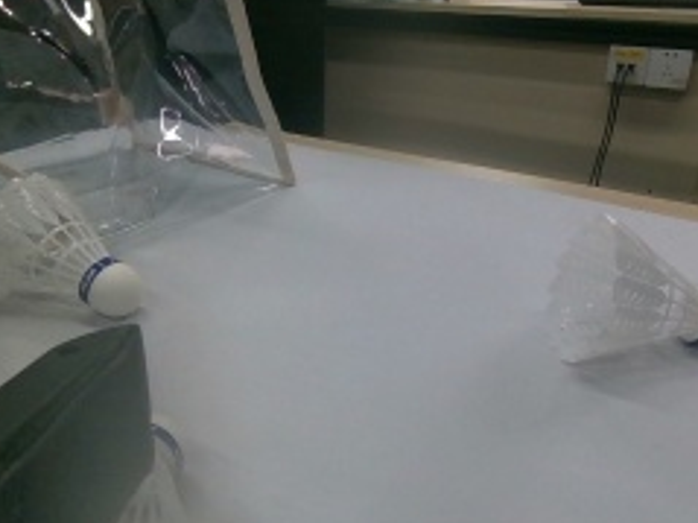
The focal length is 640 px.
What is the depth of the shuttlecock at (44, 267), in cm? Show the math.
Real span ~ 4.5 cm
Opposite edges: (16, 291), (90, 229)
Span in the image = sqrt((90 - 16)**2 + (291 - 229)**2) = 97 px
Distance = focal length * real span / span in the image = 640 * 4.5 / 97 = 29.7 cm
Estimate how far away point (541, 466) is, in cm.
21.4
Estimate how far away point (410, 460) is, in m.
0.216
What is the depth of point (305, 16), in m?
1.431
